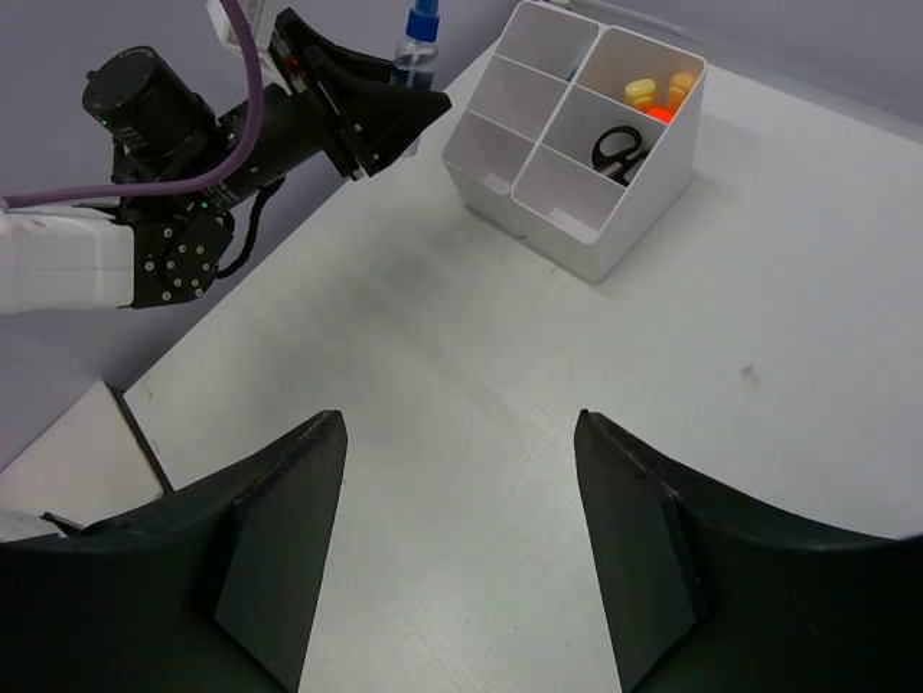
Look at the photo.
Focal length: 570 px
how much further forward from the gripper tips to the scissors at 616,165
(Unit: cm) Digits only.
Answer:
35.5
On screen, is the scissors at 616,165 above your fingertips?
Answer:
yes
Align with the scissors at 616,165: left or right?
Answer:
right
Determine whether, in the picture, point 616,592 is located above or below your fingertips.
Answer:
below
